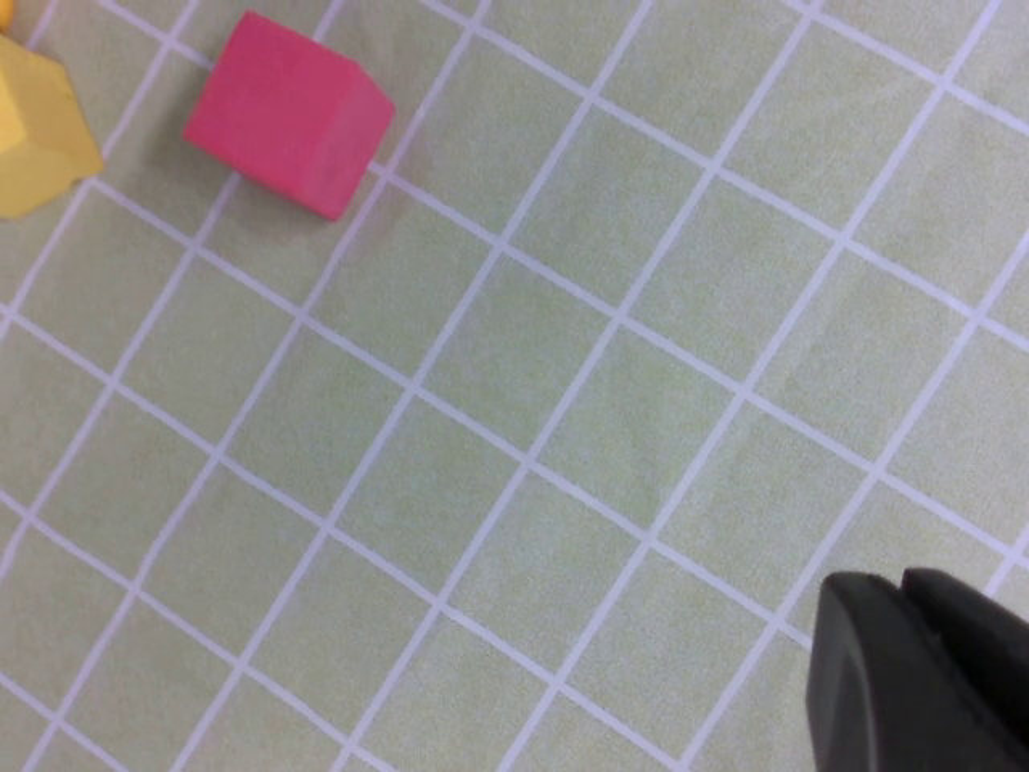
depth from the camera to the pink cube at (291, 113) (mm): 246
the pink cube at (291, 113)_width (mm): 46
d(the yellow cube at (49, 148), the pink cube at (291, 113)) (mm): 74
